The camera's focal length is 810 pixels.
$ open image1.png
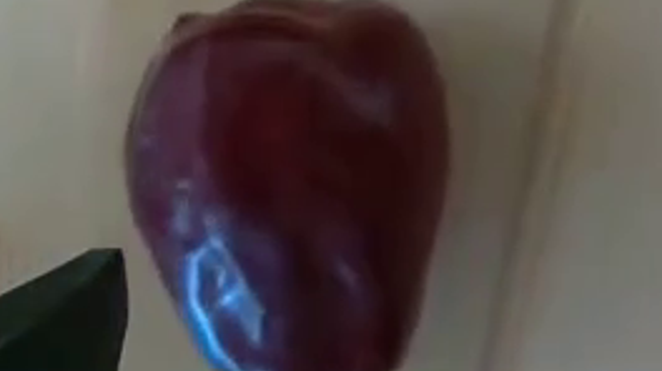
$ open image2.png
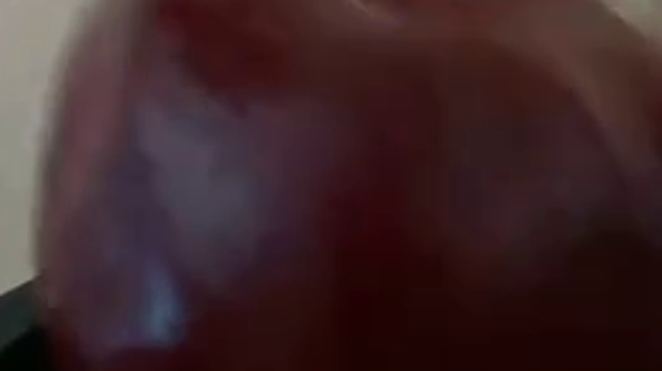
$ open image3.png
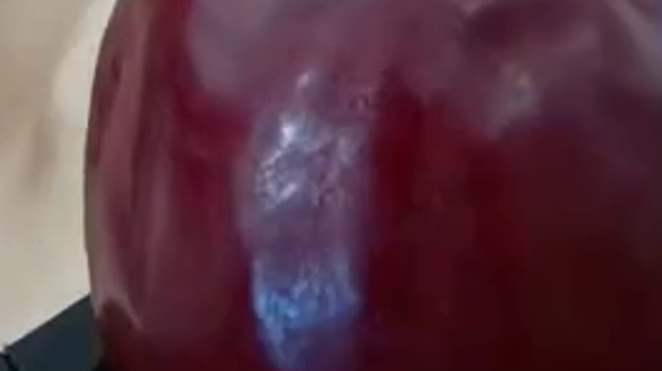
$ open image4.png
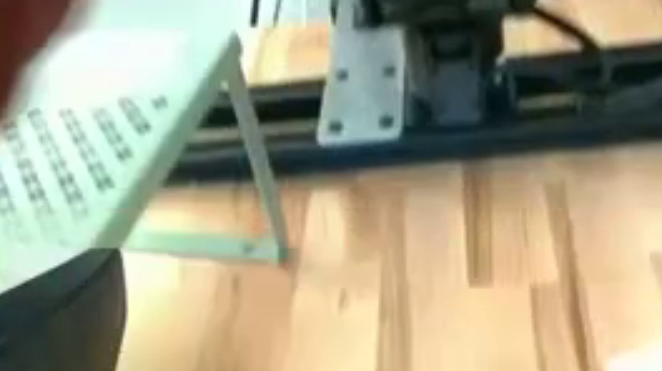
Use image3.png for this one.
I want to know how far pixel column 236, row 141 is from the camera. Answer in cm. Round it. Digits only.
5

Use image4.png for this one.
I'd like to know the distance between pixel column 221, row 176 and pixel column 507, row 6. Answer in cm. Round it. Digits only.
19

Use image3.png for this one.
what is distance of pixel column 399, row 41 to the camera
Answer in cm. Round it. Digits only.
5

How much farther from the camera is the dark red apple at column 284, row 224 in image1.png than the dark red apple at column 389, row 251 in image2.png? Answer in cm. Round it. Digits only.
8

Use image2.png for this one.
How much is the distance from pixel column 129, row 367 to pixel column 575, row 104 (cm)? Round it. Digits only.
5

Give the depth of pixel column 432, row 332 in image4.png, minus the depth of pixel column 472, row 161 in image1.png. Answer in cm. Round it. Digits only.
19

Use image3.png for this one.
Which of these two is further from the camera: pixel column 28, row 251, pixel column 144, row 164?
pixel column 28, row 251

